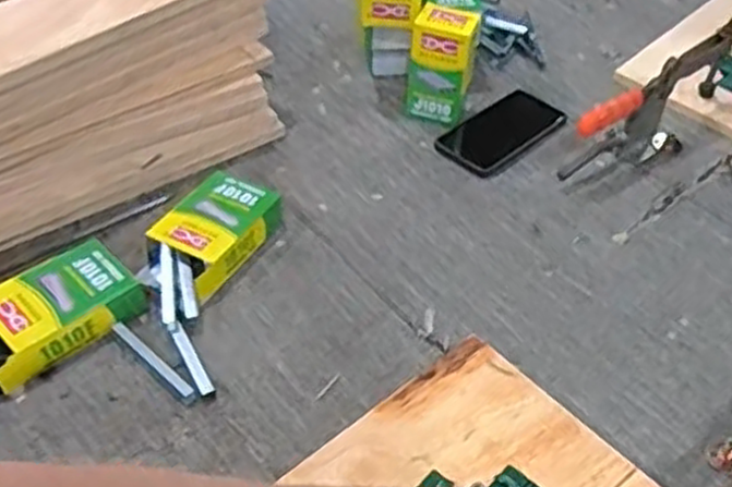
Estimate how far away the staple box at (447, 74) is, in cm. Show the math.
Edges: (450, 8), (429, 122)
True span parallel to the image plane ≈ 13.2 cm
Span in pixels = √((450 − 429)² + (122 − 8)²) = 116 px
Focal length ≈ 810 px
Distance = focal length × true span ÷ span in pixels = 810 × 13.2 ÷ 116 = 92.2 cm
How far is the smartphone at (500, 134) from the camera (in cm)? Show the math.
Edges: (456, 163), (549, 104)
True span parallel to the image plane ≈ 12.8 cm
Span in pixels = √((549 − 456)² + (163 − 104)²) = 110 px
Distance = focal length × true span ÷ span in pixels = 810 × 12.8 ÷ 110 = 94.3 cm
